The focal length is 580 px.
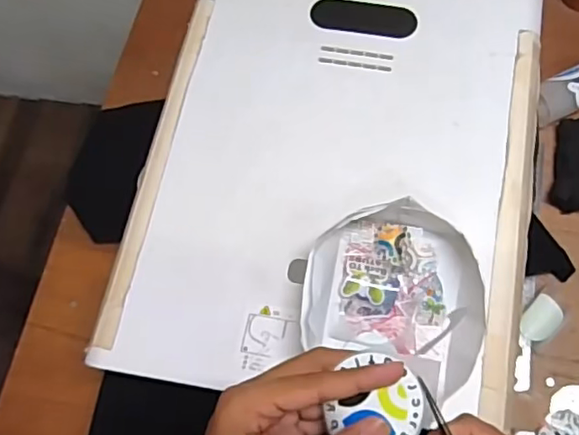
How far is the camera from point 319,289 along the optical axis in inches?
20.56

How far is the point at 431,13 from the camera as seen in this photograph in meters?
0.645

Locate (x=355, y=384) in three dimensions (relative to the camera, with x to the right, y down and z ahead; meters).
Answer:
(0.038, 0.092, 0.325)

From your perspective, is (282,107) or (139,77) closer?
(282,107)

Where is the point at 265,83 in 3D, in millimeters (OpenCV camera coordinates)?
(-24, -149, 648)

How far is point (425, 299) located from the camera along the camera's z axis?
54.6 cm

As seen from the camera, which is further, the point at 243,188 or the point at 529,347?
the point at 529,347

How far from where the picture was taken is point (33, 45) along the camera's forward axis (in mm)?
1878

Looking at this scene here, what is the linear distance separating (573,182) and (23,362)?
27.97 inches

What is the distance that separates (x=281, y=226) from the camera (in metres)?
0.589

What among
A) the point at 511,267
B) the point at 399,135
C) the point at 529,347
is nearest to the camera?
the point at 511,267

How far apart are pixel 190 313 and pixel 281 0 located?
0.368m

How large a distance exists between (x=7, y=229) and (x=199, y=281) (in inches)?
50.83

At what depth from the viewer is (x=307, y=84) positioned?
64.3 cm

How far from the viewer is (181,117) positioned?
2.112 ft

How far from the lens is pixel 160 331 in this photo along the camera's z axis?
1.905ft

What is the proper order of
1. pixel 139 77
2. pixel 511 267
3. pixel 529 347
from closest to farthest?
pixel 511 267 → pixel 529 347 → pixel 139 77

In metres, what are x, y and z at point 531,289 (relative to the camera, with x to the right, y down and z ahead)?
(0.301, 0.090, 0.700)

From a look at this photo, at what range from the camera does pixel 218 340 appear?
1.860ft

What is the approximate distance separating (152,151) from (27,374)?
12.34 inches

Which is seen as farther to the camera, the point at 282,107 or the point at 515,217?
the point at 282,107

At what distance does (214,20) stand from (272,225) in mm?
262

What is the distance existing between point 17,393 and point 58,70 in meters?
1.401
